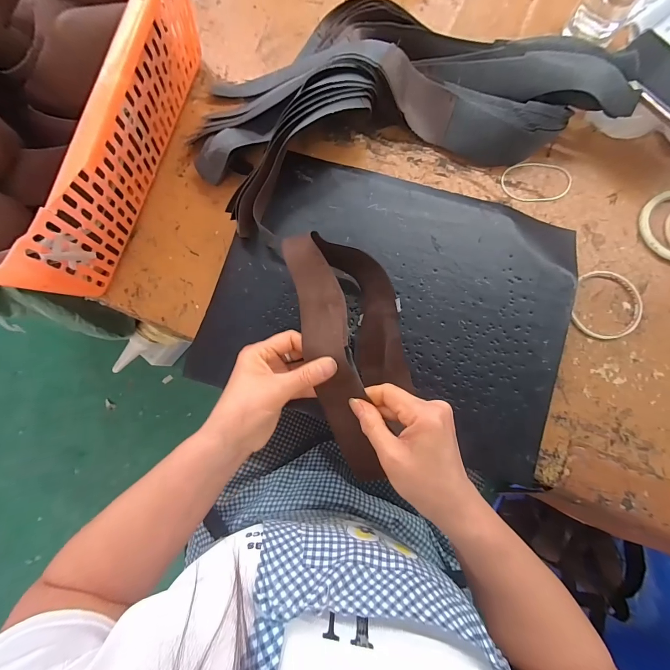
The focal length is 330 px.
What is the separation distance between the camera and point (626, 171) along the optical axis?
0.427m

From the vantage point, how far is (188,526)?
0.309m

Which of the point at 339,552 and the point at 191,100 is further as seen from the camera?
the point at 191,100

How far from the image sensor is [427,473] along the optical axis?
0.833 feet

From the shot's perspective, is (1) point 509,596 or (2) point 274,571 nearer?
(2) point 274,571

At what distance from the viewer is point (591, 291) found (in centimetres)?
40.5

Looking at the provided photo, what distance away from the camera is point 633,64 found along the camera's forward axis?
0.371m

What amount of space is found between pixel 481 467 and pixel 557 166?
39.6 centimetres

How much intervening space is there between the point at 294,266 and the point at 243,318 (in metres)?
0.110

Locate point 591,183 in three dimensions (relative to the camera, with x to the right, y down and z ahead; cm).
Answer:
(33.4, -19.7, 43.0)

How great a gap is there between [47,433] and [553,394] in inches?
53.77

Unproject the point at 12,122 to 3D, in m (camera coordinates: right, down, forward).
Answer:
(-0.308, -0.203, 0.315)

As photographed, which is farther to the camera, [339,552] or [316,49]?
[316,49]

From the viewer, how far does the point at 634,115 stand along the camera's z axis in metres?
0.404

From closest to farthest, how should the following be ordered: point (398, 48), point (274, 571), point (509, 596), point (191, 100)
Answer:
point (274, 571) → point (509, 596) → point (398, 48) → point (191, 100)

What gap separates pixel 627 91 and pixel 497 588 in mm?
534

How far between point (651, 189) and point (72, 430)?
58.34 inches

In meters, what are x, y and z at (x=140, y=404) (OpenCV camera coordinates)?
(-0.648, 0.230, 1.097)

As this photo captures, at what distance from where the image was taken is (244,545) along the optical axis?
0.838 feet

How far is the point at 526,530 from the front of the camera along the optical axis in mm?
885

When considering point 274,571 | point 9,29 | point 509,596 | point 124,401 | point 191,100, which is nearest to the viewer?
point 274,571

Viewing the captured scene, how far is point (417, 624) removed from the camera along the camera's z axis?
21.1cm

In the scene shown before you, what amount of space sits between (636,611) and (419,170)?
135.6cm
